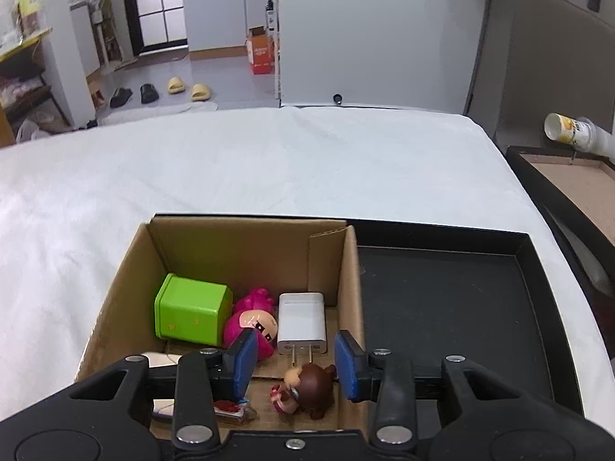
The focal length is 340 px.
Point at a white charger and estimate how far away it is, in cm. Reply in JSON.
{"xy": [302, 324], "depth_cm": 23.4}
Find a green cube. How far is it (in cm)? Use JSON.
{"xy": [190, 310], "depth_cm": 21.3}
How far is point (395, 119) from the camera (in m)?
0.501
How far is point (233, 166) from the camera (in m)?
0.426
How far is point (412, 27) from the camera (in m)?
1.082
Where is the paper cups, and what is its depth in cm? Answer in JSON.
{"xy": [568, 130], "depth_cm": 47.7}
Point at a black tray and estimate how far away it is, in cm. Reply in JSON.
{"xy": [445, 301], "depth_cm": 27.5}
